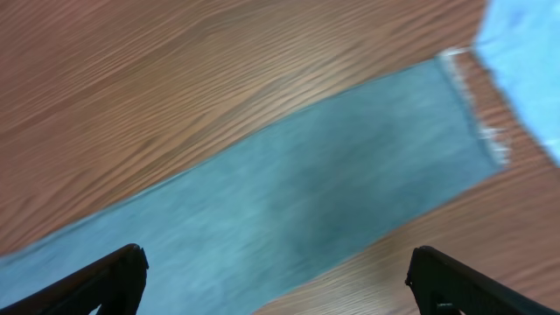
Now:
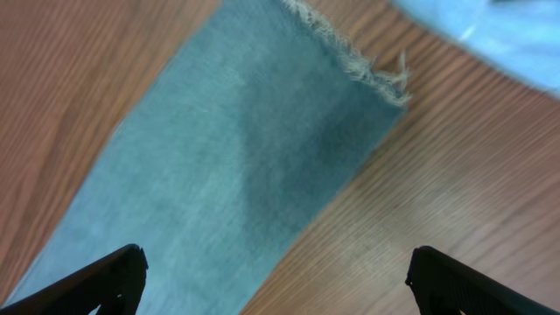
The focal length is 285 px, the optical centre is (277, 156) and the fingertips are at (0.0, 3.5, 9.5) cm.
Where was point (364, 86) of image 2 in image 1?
[485, 144]
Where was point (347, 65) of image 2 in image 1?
[479, 129]
